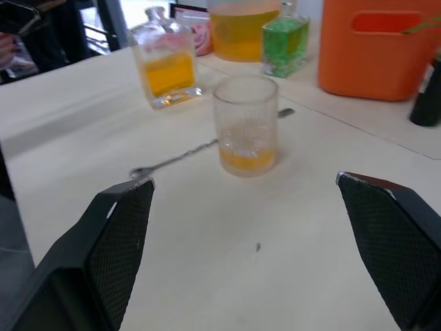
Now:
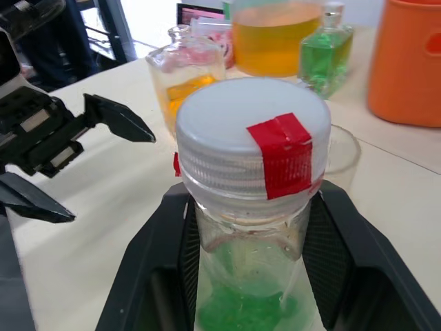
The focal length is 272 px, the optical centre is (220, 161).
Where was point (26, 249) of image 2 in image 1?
[18, 178]
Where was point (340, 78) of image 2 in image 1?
[299, 62]
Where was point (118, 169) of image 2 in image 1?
[101, 127]
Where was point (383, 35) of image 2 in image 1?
[321, 19]
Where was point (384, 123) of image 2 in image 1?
[328, 95]
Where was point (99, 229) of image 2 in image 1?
[81, 166]
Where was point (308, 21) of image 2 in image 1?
[272, 12]
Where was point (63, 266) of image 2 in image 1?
[50, 190]
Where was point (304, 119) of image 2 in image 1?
out of view
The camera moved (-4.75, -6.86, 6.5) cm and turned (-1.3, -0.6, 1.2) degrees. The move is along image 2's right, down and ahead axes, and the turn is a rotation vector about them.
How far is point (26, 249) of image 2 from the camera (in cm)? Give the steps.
Same point in image 1: (18, 178)
Lens distortion: small
With the camera's turn undone = (18, 178) rotated by (1.3, 0.6, -1.2) degrees = (23, 176)
Parallax in y = 176 - 249 = -73 px
Pixels from centre = 176 - 161 = 15 px
Depth = (focal length * move down - pixels from centre * move ahead) / parallax = (272 * (-6.86) - 15 * 6.5) / (-73) = (-1865.92 - 97.5) / (-73) = -1963.42 / (-73) = 26.9 cm
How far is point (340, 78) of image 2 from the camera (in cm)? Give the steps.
Same point in image 1: (299, 62)
Lens distortion: small
With the camera's turn undone = (299, 62) rotated by (1.3, 0.6, -1.2) degrees = (301, 53)
Parallax in x = 301 - 340 = -39 px
Pixels from centre = 301 - 220 = 81 px
Depth = (focal length * move right - pixels from centre * move ahead) / parallax = (272 * (-4.75) - 81 * 6.5) / (-39) = (-1292 - 526.5) / (-39) = -1818.5 / (-39) = 46.6 cm
